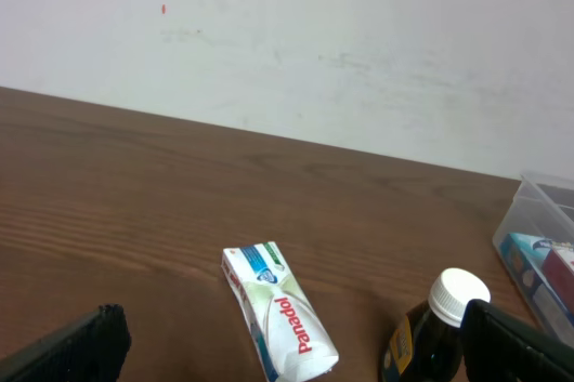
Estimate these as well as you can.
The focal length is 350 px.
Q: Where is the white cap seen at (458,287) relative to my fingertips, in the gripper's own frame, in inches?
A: right 4 inches / down 3 inches / forward 4 inches
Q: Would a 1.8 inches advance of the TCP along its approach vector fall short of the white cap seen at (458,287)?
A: yep
